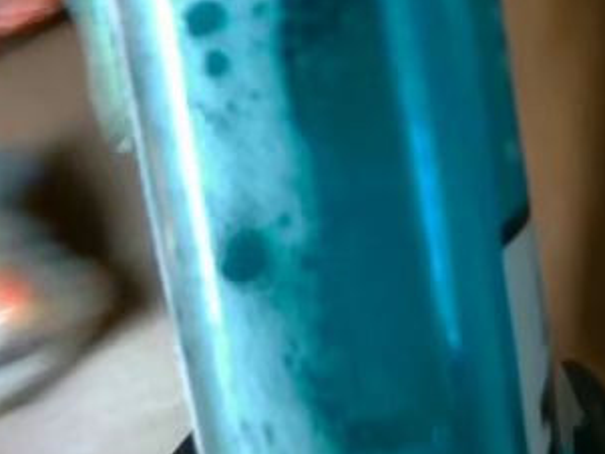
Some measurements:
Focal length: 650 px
Let me know the depth of point (292,37). I need it in centimetres. -> 5.6 cm.
Based on this photo, what's the distance between point (23,143) and point (292,37)? I need it in centimetres. -> 17.0 cm.
Point (587,416) or point (587,41): which one is nearer the camera? -> Point (587,416).
Point (23,143) or point (258,7), farther from camera? -> Point (23,143).
